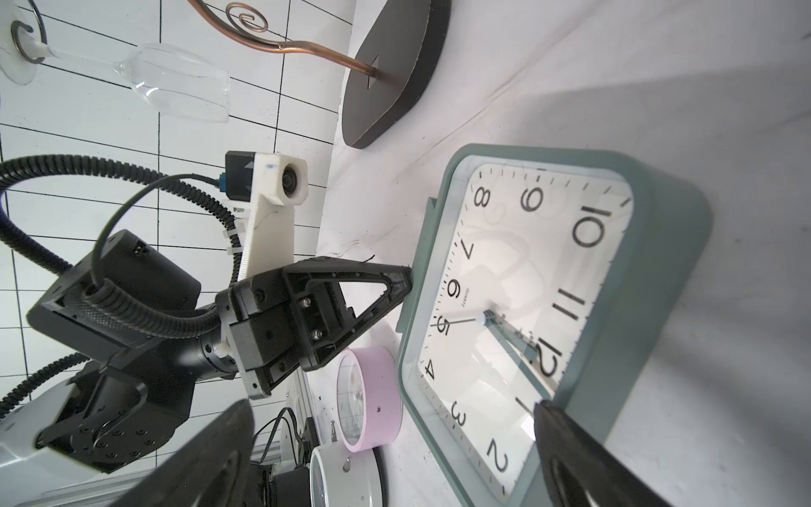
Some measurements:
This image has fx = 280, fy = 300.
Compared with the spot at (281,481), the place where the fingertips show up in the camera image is higher.
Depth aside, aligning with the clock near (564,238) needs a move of 0.063 meters to the right and 0.045 meters up.
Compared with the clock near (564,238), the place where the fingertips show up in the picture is lower.
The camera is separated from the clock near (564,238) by 0.107 meters.
